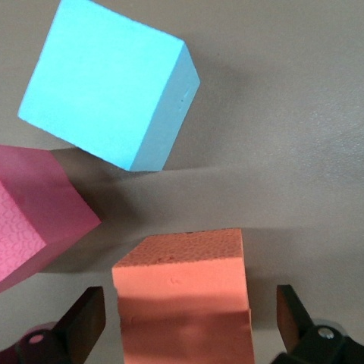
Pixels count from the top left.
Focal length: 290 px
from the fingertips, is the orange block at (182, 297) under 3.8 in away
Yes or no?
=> Yes
